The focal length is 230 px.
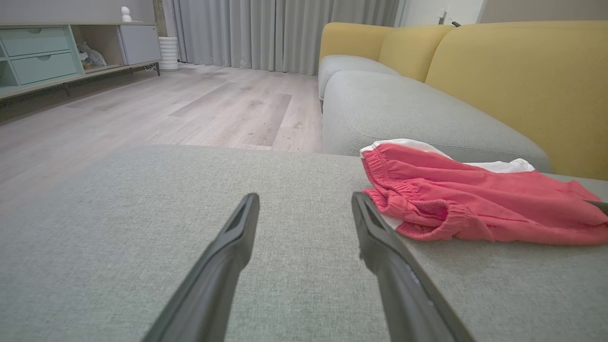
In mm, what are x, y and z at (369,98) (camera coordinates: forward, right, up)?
(780, 221, 279)

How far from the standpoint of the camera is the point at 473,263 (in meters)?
0.187

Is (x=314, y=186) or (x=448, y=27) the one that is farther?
(x=448, y=27)

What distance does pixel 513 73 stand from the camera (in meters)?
0.784

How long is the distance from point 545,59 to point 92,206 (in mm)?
1123

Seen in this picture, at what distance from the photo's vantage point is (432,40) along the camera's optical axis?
4.536 feet

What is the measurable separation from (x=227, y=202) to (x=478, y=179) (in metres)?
0.278

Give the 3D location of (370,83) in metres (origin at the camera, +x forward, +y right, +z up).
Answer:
(1.019, 0.295, 0.430)

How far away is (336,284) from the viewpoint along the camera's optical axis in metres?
0.164

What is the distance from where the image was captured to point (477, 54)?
3.221ft

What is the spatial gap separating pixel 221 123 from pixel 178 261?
4.574ft

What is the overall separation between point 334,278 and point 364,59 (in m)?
2.475

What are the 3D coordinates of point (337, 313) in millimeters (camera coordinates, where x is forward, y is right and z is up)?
(147, 22, -84)

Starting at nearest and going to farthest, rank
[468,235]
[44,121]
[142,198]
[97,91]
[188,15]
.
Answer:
[468,235], [142,198], [44,121], [97,91], [188,15]

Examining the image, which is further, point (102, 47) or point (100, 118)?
point (102, 47)

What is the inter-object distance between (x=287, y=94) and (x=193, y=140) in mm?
1244

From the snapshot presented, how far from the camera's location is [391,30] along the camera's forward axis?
227.6cm

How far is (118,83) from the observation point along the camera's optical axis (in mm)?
2072

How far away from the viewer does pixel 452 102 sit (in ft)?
2.842

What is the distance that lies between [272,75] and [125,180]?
309.4 cm

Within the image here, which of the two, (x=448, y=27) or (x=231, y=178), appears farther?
(x=448, y=27)

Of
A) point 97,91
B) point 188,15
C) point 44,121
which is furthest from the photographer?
point 188,15

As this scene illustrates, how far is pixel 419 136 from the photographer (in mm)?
571
